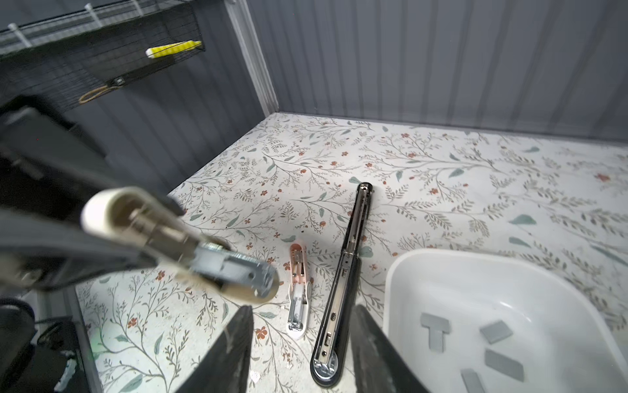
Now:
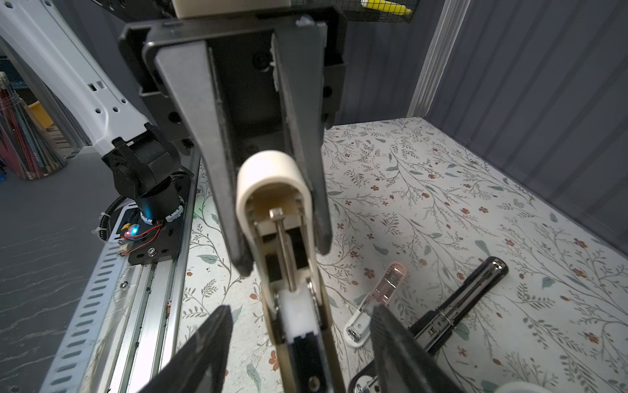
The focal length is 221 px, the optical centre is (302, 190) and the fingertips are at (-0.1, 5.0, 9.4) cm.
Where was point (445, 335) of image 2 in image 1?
[356, 266]
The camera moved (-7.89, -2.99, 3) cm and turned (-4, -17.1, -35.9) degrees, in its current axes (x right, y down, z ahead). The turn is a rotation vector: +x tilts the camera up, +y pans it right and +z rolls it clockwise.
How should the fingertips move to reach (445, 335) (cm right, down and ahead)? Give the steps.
In image 1: (356, 266)
Lens distortion: small
Corrected for the turn = (356, 266) rotated by (4, 17.1, 35.9) degrees = (369, 294)
Shift in x = 369 - 445 = -76 px
Pixels from centre = 369 - 302 = 67 px
Depth = (focal length * move right - pixels from centre * move ahead) / shift = (221 * (-7.89) - 67 * 3) / (-76) = (-1743.69 - 201) / (-76) = -1944.69 / (-76) = 25.6 cm
Right of the camera ≈ 16.7 cm
Down from the camera ≈ 15.8 cm
From the fingertips = (right, down, depth) - fingertips = (16.7, 15.8, 25.6) - (-0.1, 5.0, 9.4) = (16.8, 10.8, 16.2) cm
Between the fingers? no
